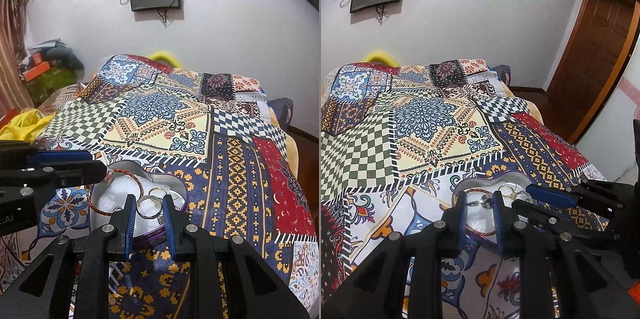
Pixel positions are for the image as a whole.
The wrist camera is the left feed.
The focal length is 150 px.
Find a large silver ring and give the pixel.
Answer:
(145, 208)

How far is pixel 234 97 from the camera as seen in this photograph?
506 millimetres

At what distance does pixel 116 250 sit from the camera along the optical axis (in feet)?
0.210

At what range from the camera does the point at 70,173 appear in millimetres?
88

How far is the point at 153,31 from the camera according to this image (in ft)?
3.118

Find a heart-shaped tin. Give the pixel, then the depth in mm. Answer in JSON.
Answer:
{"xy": [182, 190], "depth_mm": 141}

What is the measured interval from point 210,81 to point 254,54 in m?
0.836

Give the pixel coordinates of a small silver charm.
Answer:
(160,218)

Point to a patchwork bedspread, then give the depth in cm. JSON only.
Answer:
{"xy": [171, 118], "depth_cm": 25.3}

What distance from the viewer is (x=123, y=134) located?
0.807 ft

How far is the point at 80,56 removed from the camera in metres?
1.214

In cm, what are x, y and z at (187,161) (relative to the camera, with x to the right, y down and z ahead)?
(3.8, 0.2, 20.1)

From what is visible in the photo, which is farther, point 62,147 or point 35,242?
point 62,147

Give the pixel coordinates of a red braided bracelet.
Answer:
[136,179]

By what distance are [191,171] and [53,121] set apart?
1.256ft

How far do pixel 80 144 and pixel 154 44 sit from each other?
4.157ft

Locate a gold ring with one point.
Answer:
(157, 189)

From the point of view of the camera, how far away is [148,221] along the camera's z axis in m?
0.128

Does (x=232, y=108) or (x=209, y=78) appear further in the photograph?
(x=209, y=78)

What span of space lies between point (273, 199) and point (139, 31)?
1.452 metres

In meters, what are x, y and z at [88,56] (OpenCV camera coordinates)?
(-0.727, -1.107, 1.212)

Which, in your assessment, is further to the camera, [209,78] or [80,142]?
[209,78]

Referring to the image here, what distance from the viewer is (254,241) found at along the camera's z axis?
11.8 cm
